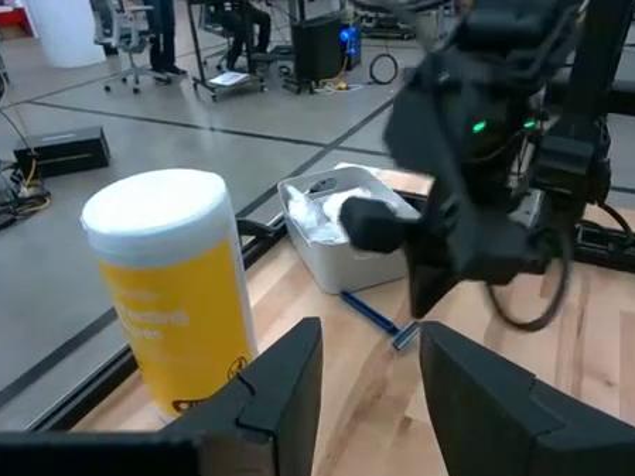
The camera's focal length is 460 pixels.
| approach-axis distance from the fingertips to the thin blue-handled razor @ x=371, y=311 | 38.2 centimeters |
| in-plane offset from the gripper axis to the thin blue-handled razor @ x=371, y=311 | 3.7 centimeters right, 18.3 centimeters down |
